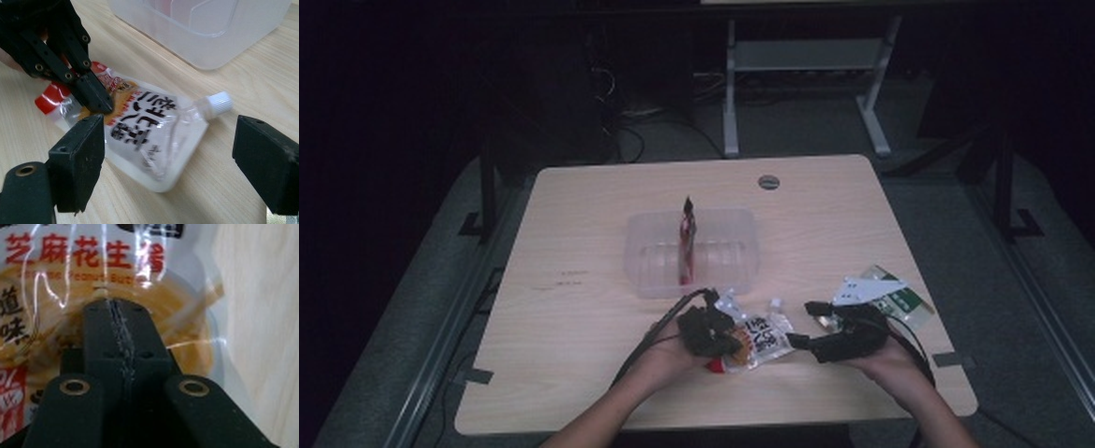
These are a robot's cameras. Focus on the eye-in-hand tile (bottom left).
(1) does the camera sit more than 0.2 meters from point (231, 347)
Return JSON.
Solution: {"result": false}
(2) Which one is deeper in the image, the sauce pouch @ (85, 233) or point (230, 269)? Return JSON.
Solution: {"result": "point (230, 269)"}
